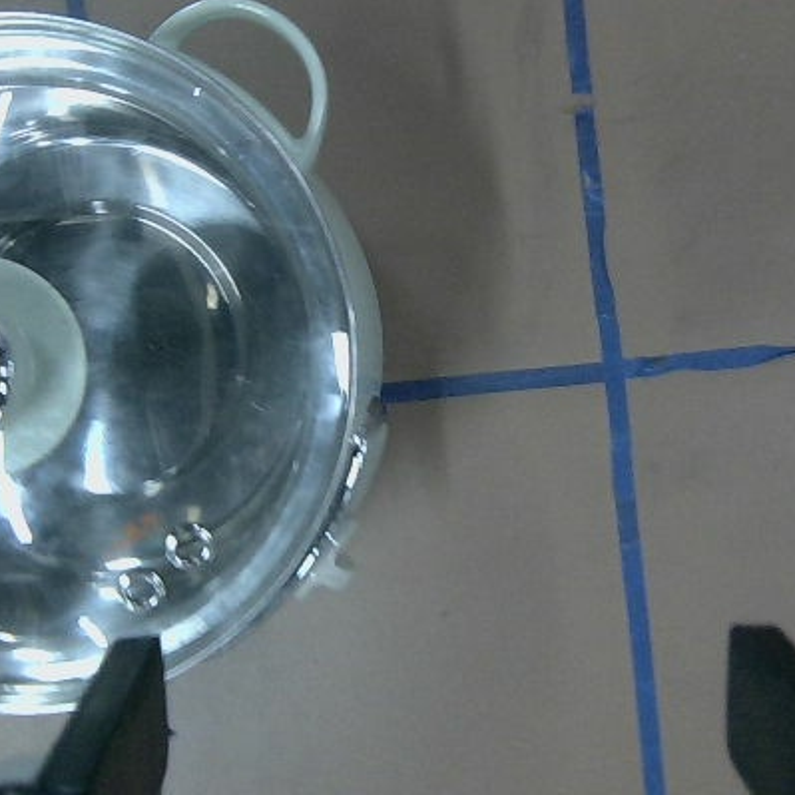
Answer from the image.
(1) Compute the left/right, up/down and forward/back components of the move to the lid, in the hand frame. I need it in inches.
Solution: left: 4 inches, up: 1 inch, forward: 5 inches
